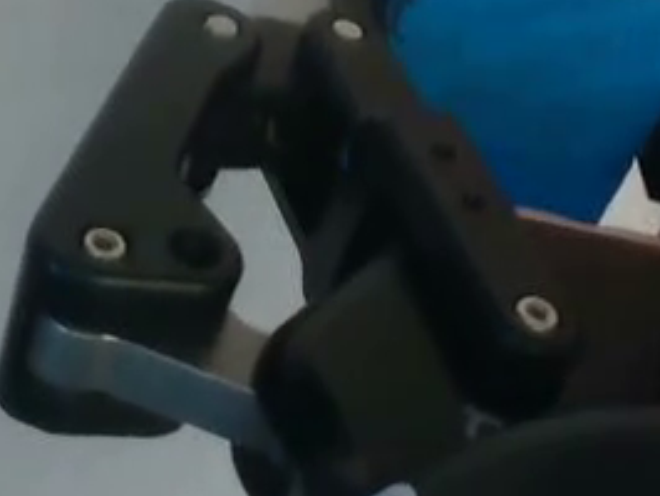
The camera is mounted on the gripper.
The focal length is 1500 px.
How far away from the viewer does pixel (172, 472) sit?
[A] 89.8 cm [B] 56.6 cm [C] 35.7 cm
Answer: [B] 56.6 cm
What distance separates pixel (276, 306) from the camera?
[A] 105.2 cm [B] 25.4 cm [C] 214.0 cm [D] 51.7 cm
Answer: [D] 51.7 cm
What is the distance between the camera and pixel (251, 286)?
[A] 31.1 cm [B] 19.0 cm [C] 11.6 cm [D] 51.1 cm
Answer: [D] 51.1 cm
